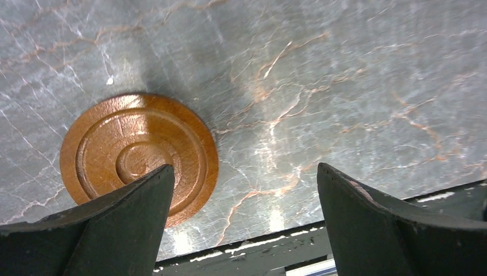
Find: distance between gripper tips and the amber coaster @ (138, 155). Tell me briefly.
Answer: Measured from the fingertips, the amber coaster @ (138, 155) is 3.4 in away.
